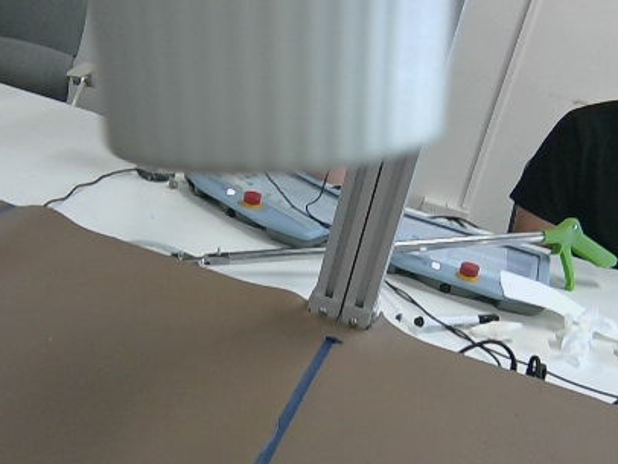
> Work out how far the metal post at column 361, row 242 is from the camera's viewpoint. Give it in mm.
670 millimeters
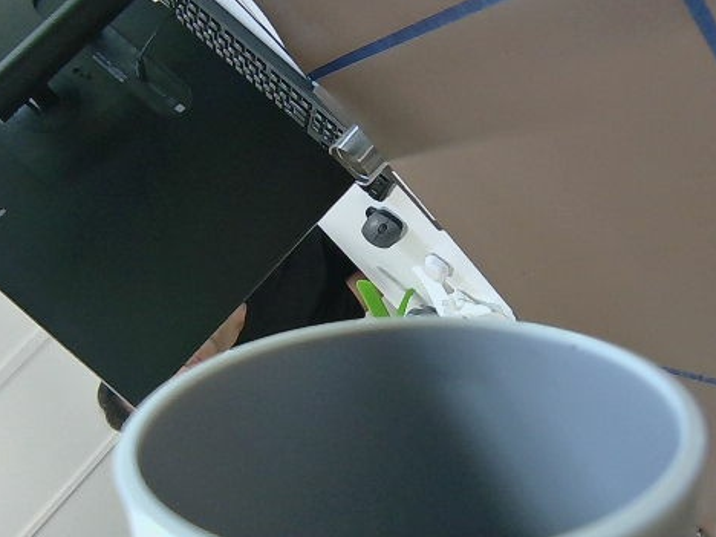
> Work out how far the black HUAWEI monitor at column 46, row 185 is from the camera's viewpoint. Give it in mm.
671 millimeters
